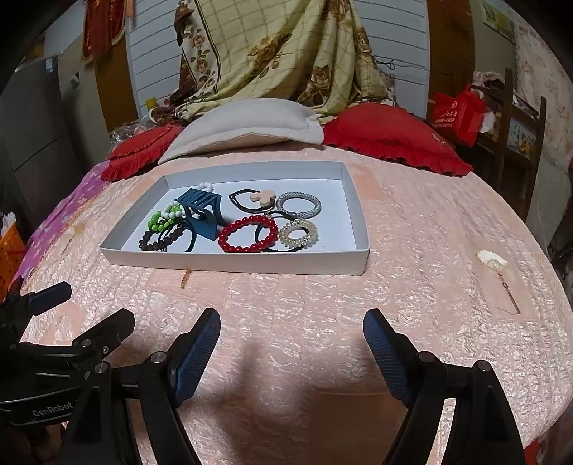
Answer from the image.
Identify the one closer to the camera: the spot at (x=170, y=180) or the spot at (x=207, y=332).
spot at (x=207, y=332)
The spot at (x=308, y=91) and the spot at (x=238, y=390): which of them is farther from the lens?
spot at (x=308, y=91)
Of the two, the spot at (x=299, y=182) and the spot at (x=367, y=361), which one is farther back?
spot at (x=299, y=182)
